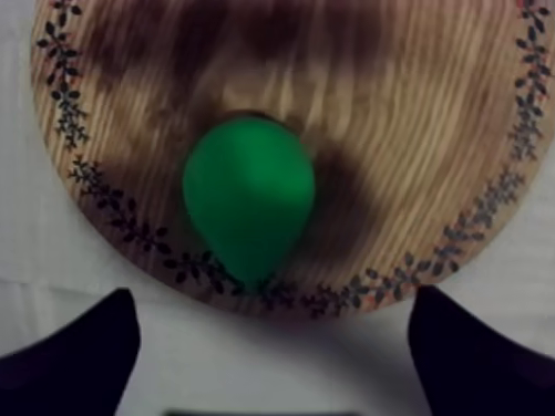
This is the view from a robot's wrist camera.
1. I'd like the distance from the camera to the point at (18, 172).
about 23.7 cm
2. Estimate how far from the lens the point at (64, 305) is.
about 26.1 cm
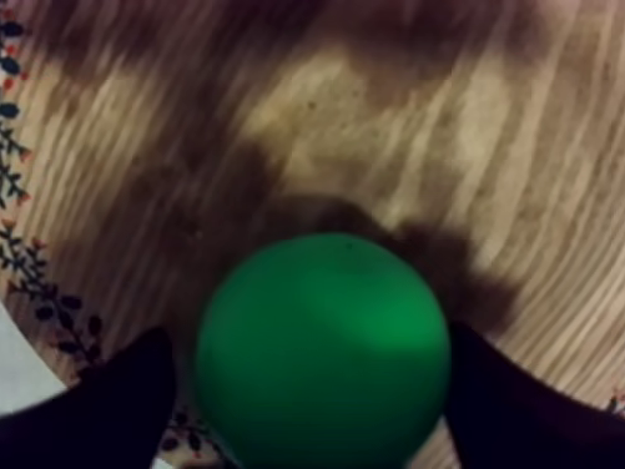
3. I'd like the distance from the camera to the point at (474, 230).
about 13.5 cm
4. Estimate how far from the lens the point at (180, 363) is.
about 14.6 cm
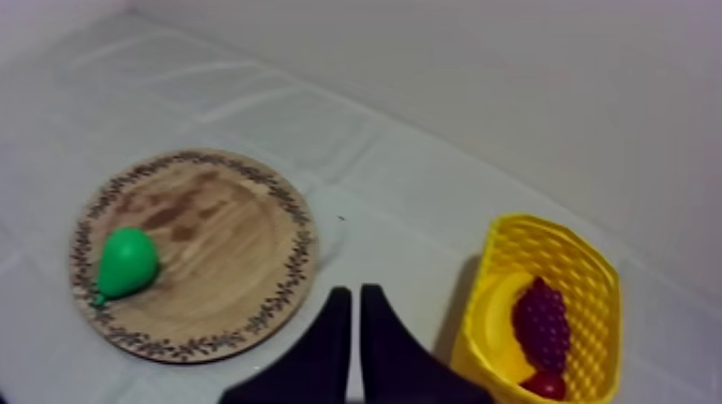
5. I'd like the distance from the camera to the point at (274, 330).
about 39.9 cm
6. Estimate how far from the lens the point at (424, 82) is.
about 65.7 cm
